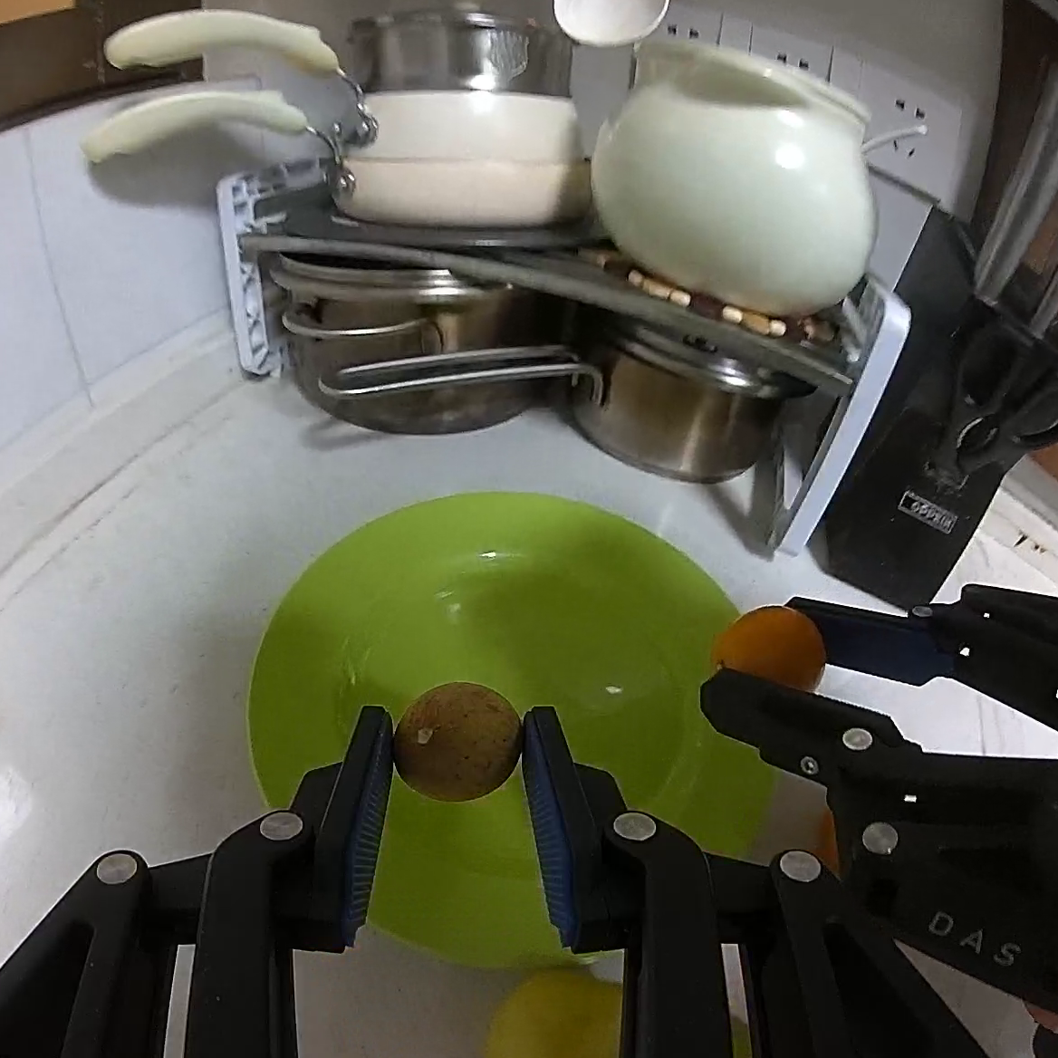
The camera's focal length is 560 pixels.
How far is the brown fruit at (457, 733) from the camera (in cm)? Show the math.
Actual size ≈ 2.7 cm
Endpoints: (457, 681), (457, 803)
Size in pixels = 803 - 681 = 122 px
Depth = focal length × actual size / size in pixels = 560 × 2.7 / 122 = 12.4 cm
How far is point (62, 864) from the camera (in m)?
0.166
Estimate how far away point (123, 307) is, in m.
0.290
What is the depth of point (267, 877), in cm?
6.6
